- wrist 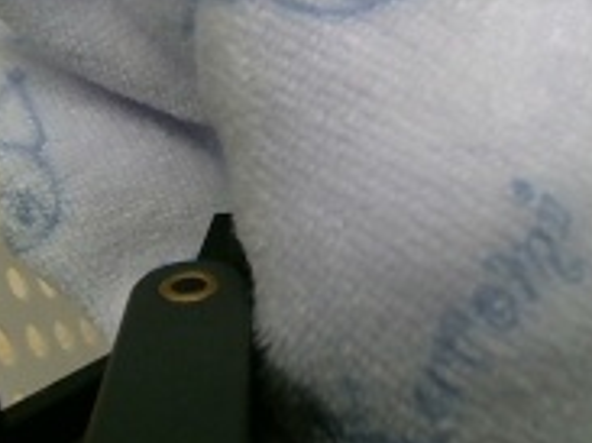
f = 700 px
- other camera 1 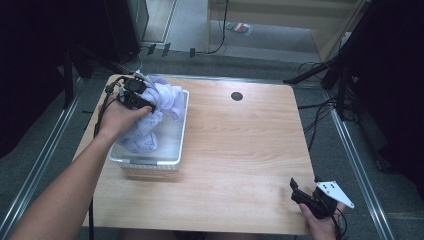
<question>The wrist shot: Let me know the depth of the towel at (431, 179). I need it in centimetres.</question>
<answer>7</answer>
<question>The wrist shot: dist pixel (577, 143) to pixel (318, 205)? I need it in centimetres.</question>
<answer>3</answer>
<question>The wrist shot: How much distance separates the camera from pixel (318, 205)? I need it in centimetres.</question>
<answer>7</answer>
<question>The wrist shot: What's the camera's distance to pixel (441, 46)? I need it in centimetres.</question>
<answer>7</answer>
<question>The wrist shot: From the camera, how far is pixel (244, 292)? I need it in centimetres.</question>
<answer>8</answer>
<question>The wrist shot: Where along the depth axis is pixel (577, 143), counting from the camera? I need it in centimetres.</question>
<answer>7</answer>
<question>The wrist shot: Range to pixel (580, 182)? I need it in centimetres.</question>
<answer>7</answer>
